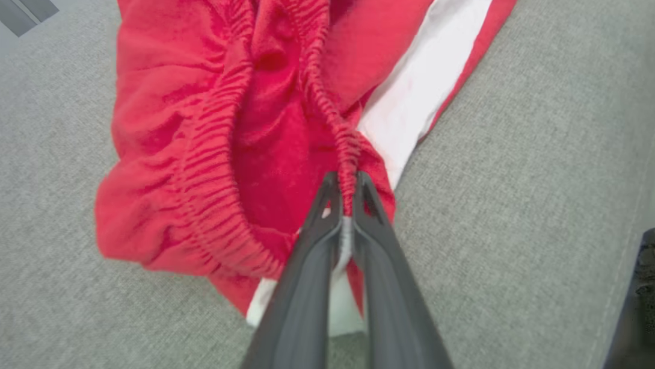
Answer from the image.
Assess if pixel [250, 170] is at a larger distance from the camera than pixel [598, 138].

Nope.

Assess if the garment at [254, 109] is at a larger distance from the camera than pixel [109, 82].

Nope.

Assess if pixel [371, 37] is at a larger distance from the camera than pixel [145, 118].

Yep.

Tell me the distance between the camera and pixel [604, 183].

126 millimeters.

What depth does the camera see pixel [624, 285] at?

111 millimeters.

Pixel [598, 138] is how far from the garment at [254, 109]?

162 millimeters.

